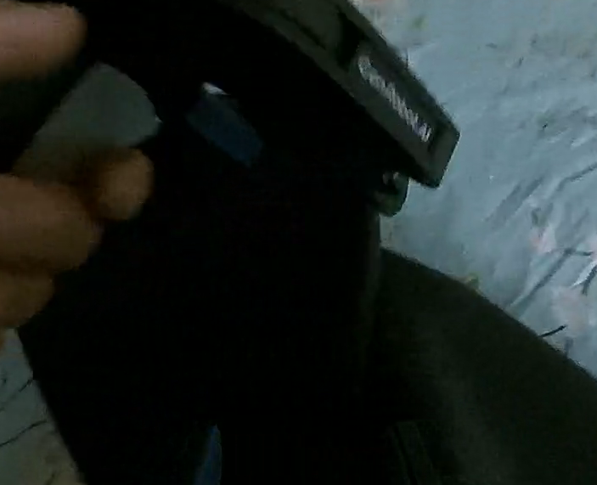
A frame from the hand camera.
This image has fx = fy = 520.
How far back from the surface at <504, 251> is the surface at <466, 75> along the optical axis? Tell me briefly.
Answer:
125mm, approximately.
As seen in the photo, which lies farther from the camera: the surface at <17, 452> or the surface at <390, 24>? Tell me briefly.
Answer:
That's the surface at <390, 24>.
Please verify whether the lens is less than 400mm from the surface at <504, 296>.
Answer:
Yep
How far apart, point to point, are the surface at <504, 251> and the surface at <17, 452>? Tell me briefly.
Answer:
Around 245mm.
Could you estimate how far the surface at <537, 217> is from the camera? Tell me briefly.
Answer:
Roughly 236mm.
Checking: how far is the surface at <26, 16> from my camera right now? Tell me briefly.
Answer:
Its depth is about 75mm.
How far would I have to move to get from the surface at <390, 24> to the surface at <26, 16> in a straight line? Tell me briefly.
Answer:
Just about 429mm.
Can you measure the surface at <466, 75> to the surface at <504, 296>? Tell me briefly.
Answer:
They're about 206mm apart.
